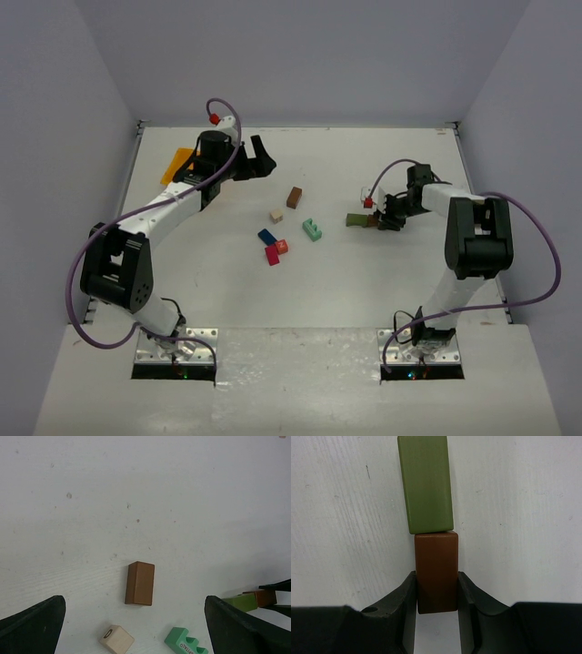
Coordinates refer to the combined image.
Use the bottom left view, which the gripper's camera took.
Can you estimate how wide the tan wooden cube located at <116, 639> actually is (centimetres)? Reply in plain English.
The physical width of the tan wooden cube located at <116, 639> comes out to 3.7 cm.
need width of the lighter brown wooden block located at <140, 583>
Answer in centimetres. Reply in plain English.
The lighter brown wooden block located at <140, 583> measures 3.9 cm across.
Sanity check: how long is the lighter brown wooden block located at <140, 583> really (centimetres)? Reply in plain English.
Physically, the lighter brown wooden block located at <140, 583> is about 6.0 cm in length.
